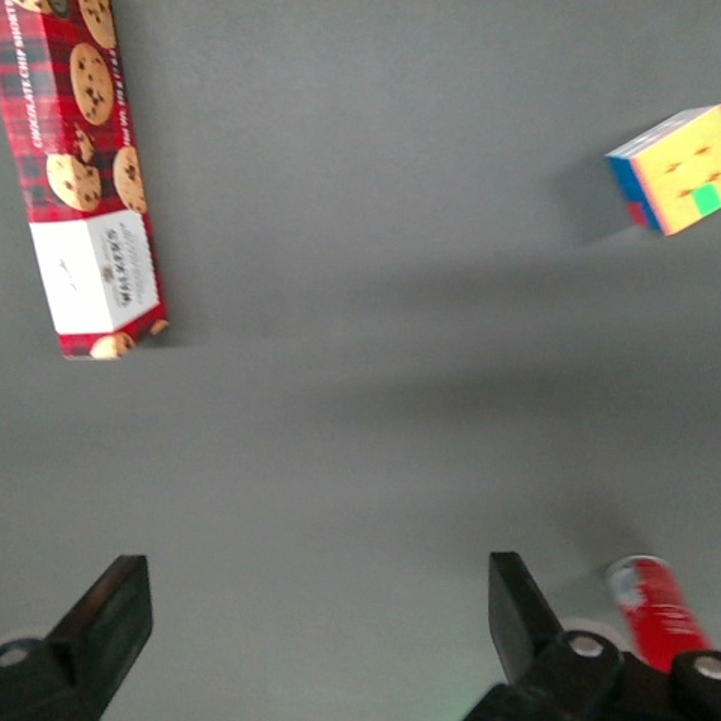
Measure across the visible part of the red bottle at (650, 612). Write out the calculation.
Real size ~ 5.1 cm
Opposite edges: (628, 625), (682, 595)
Size in pixels = sqrt((682 - 628)**2 + (625 - 595)**2) = 62 px
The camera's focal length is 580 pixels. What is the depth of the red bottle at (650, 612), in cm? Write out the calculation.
Distance = focal length * real size / size in pixels = 580 * 5.1 / 62 = 47.7 cm
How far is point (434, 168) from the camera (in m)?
0.414
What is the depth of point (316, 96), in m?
0.404
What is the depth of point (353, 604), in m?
0.556
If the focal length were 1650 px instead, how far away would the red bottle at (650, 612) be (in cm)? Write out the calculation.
Distance = focal length * real size / size in pixels = 1650 * 5.1 / 62 = 135.7 cm
